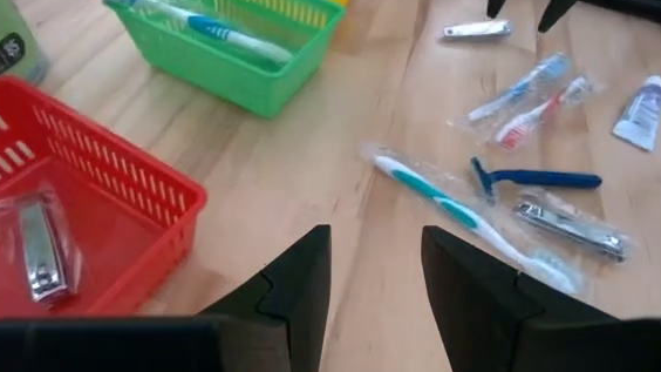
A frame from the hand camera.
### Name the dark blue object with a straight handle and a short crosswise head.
A disposable razor

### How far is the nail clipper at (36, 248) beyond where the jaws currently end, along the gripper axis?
Roughly 85 mm.

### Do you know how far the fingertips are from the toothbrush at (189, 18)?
270 mm, roughly.

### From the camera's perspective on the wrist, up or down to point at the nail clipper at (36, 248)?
Shift down, then it points at the nail clipper at (36, 248).

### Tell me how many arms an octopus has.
An octopus has eight arms.

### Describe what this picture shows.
A gripper is held over a wooden surface with wrapped toothbrushes, nail clippers, a razor and a small tube, next to red and green plastic baskets.

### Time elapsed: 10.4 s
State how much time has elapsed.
The time elapsed is 10.4 s.

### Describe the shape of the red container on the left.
It is a rectangular, open-topped basket with slotted sides.

